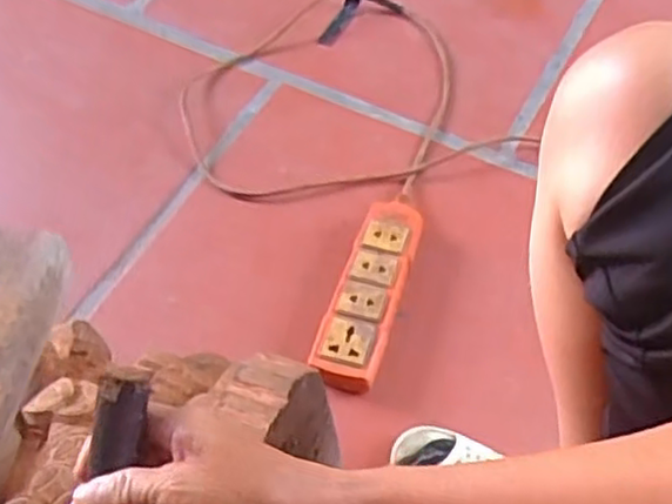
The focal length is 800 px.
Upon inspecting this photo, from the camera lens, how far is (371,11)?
3.374ft

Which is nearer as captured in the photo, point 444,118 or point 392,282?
point 392,282

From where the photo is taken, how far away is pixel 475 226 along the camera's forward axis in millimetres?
835

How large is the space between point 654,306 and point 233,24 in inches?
31.87

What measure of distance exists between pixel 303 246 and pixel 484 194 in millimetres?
200

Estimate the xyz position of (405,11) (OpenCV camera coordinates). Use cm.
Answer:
(8.9, -30.4, 103.1)

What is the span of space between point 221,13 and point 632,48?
0.76 m

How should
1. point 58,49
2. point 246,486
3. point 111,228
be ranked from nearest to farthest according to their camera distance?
1. point 246,486
2. point 111,228
3. point 58,49

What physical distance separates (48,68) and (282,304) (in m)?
0.43

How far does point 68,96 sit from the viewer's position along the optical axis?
97.4cm

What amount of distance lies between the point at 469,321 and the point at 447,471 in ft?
1.34

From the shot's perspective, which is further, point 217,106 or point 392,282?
point 217,106

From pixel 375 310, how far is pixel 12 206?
44.1cm

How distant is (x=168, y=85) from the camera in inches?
39.26

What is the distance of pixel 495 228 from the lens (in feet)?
2.73

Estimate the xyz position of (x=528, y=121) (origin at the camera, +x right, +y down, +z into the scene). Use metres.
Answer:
(0.222, -0.150, 0.928)

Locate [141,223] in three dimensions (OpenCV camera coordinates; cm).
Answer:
(-21.5, -3.1, 90.4)

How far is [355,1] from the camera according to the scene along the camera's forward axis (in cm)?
103.5

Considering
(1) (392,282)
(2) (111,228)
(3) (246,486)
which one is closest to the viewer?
(3) (246,486)

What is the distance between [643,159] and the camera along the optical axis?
1.217 ft

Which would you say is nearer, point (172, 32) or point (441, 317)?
point (441, 317)

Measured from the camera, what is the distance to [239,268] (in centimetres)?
83.0

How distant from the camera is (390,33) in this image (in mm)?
1010
